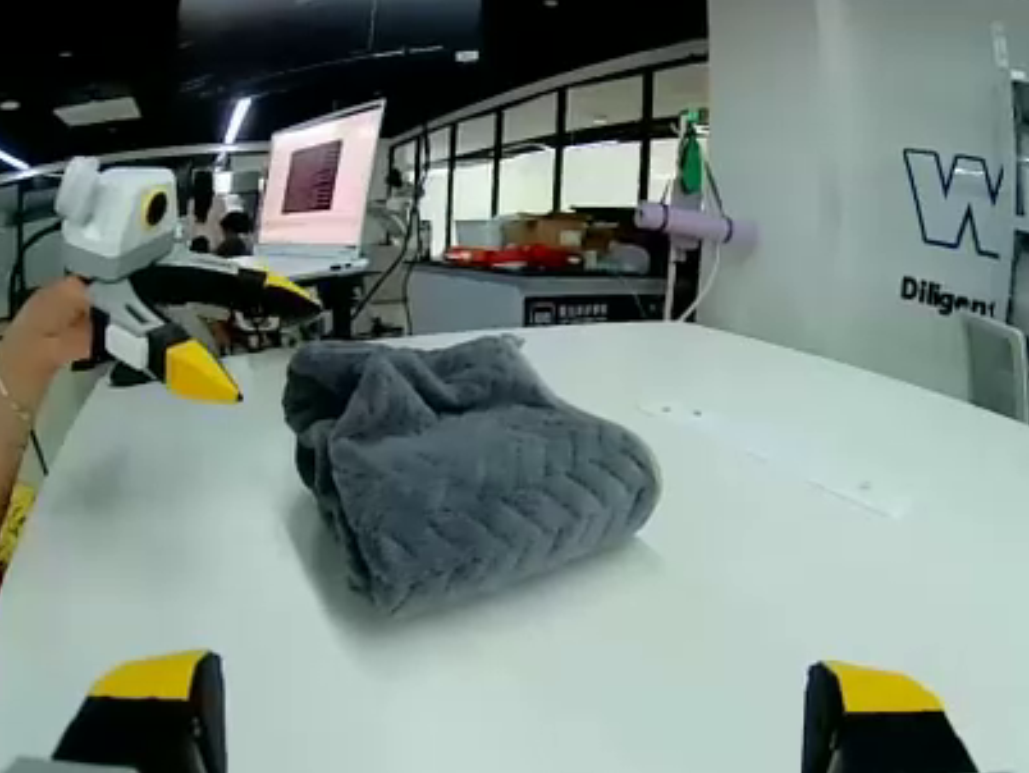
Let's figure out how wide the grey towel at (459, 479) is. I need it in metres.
0.163 metres.
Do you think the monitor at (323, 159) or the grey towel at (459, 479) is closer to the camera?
The grey towel.
